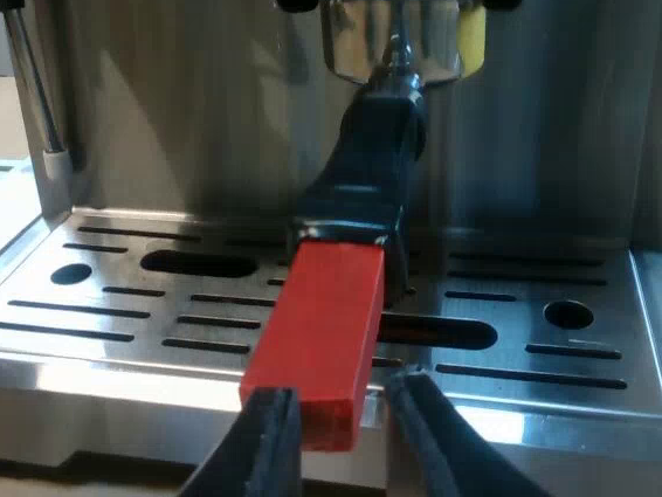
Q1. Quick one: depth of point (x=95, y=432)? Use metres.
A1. Looks like 0.28m.

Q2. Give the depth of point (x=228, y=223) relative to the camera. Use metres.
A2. That's 0.37m.

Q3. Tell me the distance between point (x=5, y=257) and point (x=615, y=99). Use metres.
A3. Somewhere around 0.29m.

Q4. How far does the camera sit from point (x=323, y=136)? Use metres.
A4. Approximately 0.34m.

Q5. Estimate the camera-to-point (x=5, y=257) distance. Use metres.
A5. Looks like 0.36m.

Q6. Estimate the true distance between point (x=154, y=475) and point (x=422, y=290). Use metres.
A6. Around 0.14m.

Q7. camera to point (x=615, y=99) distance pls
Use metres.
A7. It's about 0.30m away.

